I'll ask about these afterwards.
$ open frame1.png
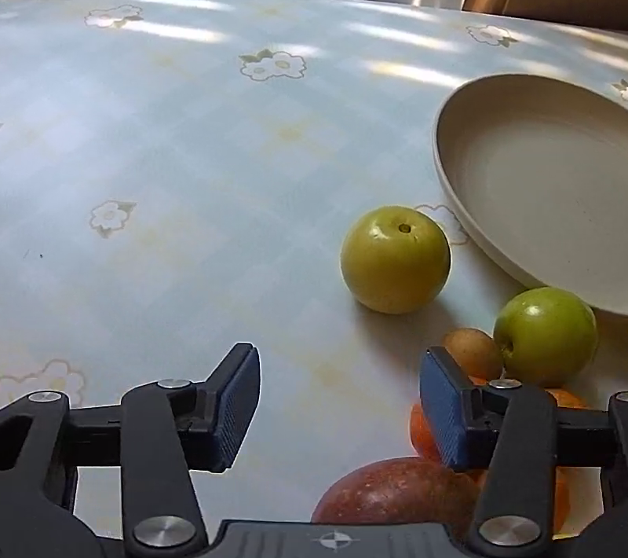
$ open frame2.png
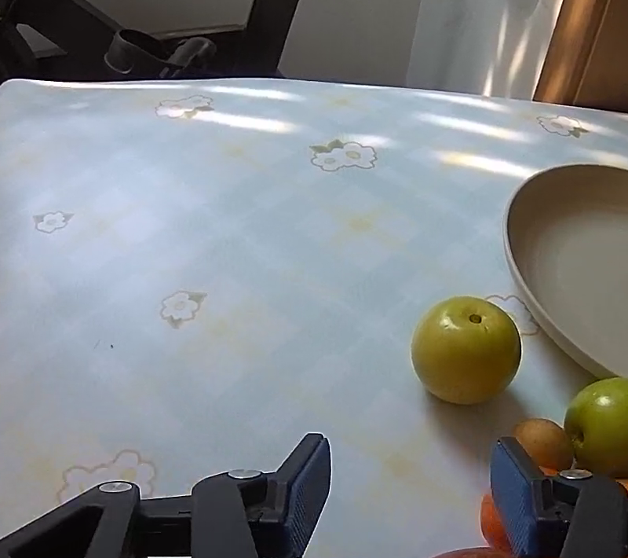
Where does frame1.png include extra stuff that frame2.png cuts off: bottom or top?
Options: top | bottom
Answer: bottom
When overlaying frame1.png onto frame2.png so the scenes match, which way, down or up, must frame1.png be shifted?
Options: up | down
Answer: down
